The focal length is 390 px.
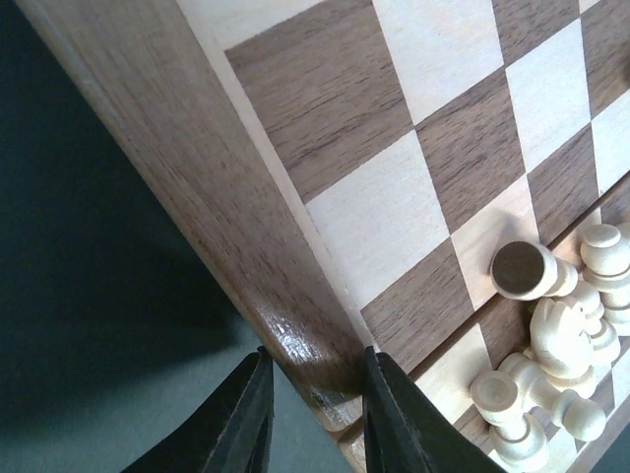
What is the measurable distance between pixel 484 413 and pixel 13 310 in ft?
0.40

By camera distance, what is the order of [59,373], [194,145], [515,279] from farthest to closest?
[515,279], [59,373], [194,145]

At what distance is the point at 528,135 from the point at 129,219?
4.06 inches

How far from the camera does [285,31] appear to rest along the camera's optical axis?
0.07 metres

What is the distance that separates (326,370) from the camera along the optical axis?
84mm

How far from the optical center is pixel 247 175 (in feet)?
0.22

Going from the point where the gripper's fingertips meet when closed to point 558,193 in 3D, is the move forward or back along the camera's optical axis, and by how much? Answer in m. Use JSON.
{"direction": "forward", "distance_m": 0.021}

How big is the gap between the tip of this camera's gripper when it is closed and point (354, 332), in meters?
0.02

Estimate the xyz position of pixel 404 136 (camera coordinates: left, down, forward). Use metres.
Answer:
(-0.019, -0.023, 0.086)

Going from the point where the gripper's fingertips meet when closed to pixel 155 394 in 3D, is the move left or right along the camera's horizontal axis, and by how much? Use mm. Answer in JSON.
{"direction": "left", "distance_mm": 40}

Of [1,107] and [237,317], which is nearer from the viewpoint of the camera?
[1,107]

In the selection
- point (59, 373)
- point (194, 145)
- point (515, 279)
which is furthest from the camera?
point (515, 279)

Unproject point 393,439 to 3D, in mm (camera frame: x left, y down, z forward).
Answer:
(-12, 32, 61)

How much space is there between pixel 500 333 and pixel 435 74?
0.08 meters

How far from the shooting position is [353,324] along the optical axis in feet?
0.28

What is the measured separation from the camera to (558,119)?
109 millimetres

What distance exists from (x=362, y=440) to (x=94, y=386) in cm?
6.5

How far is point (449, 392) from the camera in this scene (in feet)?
0.38

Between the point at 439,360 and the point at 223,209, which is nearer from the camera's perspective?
the point at 223,209

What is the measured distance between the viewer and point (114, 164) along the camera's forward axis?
0.08 meters

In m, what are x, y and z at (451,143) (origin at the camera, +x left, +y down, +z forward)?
(-0.032, -0.023, 0.092)

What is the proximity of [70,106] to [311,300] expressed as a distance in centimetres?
6.1

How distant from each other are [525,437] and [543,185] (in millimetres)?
76

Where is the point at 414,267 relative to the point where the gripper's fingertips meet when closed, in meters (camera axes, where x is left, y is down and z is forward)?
(-0.024, -0.026, 0.001)

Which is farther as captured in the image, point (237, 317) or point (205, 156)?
point (237, 317)

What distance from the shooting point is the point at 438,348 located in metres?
0.11

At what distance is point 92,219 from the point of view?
80 millimetres
